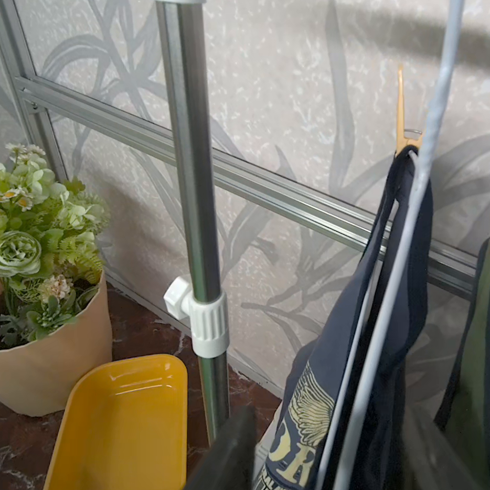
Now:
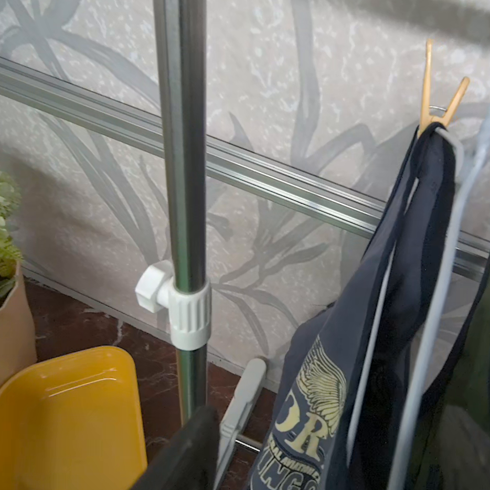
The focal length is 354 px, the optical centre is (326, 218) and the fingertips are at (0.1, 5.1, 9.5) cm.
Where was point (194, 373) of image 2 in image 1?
[215, 382]
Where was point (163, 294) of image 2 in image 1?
[185, 302]
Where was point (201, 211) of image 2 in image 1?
[212, 228]
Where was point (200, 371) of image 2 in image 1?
[221, 381]
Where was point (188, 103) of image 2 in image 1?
[196, 135]
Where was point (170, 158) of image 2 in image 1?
[183, 181]
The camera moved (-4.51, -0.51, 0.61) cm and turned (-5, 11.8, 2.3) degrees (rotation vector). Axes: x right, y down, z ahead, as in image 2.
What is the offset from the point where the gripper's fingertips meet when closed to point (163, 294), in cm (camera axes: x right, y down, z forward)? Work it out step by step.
In image 1: (185, 302)
Lens distortion: small
With the camera's turn undone = (185, 302) rotated by (5, -11.8, -2.3) degrees = (99, 285)
Disparity in x = 99 - 163 = -64 px
Pixels from centre = 99 - 326 = -227 px
Depth = (focal length × move right - pixels from centre × move ahead) / disparity = (354 × (-4.51) - (-227) × 0.61) / (-64) = (-1596.54 - (-138.47)) / (-64) = -1458.07 / (-64) = 22.8 cm
Right of the camera ≈ -10.5 cm
Down from the camera ≈ 4.5 cm
Offset = (right, down, depth) - fingertips = (-10.5, 4.5, 22.8) - (0.1, 5.1, 9.5) = (-10.6, -0.6, 13.3) cm
Between the fingers? no
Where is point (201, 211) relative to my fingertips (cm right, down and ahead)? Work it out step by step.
In image 1: (212, 228)
Lens distortion: small
With the camera's turn undone = (212, 228) rotated by (5, -11.8, -2.3) degrees = (124, 203)
Disparity in x = 124 - 201 = -77 px
Pixels from centre = 124 - 326 = -202 px
Depth = (focal length × move right - pixels from centre × move ahead) / disparity = (354 × (-4.51) - (-202) × 0.61) / (-77) = (-1596.54 - (-123.22)) / (-77) = -1473.32 / (-77) = 19.1 cm
Right of the camera = (x - centre x) × depth / focal length = (201 - 326) × 19.1 / 354 = -6.7 cm
Down from the camera = (y - centre y) × depth / focal length = (211 - 218) × 19.1 / 354 = -0.4 cm
Offset = (right, down, depth) - fingertips = (-6.7, -0.4, 19.1) - (0.1, 5.1, 9.5) = (-6.8, -5.5, 9.6) cm
Between the fingers? no
